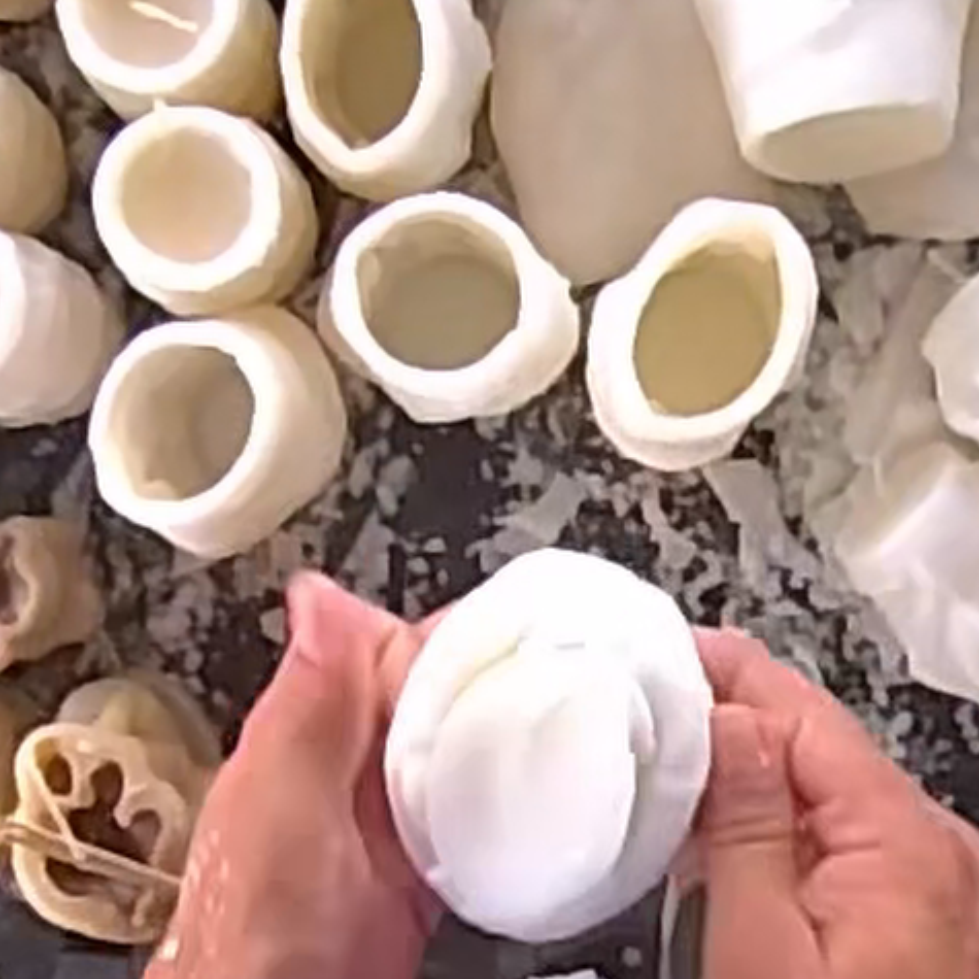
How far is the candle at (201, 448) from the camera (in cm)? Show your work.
Edges: (87, 434), (347, 434)
True size ≈ 9.0 cm
Size in pixels = 347 - 87 = 260 px
Focal length ≈ 1630 px
Depth = focal length · true size / size in pixels = 1630 · 9.0 / 260 = 56.4 cm
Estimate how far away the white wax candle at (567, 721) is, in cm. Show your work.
Edges: (548, 548), (548, 942)
True size ≈ 9.6 cm
Size in pixels = 942 - 548 = 394 px
Depth = focal length · true size / size in pixels = 1630 · 9.6 / 394 = 39.7 cm
